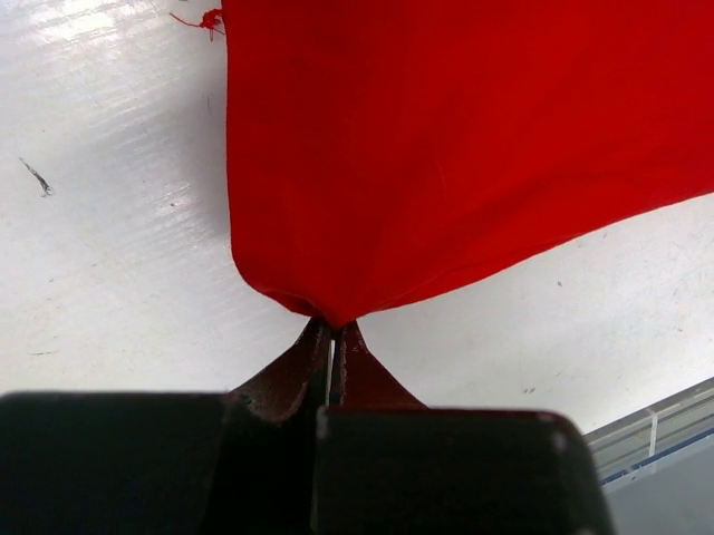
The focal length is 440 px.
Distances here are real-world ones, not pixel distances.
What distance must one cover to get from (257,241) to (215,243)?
0.017 meters

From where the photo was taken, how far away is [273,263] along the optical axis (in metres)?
0.179

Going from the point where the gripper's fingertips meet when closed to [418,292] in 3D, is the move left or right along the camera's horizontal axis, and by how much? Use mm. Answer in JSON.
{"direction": "right", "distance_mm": 35}

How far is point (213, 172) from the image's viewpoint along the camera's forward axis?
0.161 m

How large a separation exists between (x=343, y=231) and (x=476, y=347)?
0.119 m

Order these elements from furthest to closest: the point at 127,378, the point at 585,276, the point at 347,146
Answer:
the point at 585,276
the point at 127,378
the point at 347,146

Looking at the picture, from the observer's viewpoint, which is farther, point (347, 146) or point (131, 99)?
point (347, 146)

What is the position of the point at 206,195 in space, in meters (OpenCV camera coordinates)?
(-0.056, -0.028, 0.165)

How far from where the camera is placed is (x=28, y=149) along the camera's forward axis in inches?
5.58

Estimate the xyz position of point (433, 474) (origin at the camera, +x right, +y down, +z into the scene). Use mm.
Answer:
(6, 14, 31)

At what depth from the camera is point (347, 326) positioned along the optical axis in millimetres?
129

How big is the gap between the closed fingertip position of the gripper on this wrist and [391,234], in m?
0.050

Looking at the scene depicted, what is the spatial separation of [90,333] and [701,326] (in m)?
0.370

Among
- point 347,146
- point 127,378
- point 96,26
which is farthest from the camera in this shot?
point 127,378

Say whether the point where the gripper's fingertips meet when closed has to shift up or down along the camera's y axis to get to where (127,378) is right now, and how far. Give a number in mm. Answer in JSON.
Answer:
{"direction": "down", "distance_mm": 32}

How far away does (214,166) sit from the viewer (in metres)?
0.160

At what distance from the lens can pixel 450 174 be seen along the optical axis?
0.177 m

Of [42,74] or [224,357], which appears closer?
[42,74]

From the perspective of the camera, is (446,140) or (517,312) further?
(517,312)

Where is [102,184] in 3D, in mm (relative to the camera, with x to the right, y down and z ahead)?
(-90, -30, 153)

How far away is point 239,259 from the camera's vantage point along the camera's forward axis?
180 millimetres

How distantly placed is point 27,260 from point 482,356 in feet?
0.733

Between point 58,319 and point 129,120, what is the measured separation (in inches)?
3.46

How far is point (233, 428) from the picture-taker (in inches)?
1.49

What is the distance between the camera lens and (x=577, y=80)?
17.1 cm

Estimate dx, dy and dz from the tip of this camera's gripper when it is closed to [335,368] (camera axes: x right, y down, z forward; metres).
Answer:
(0.001, 0.004, -0.051)

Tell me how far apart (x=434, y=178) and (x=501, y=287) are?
83 millimetres
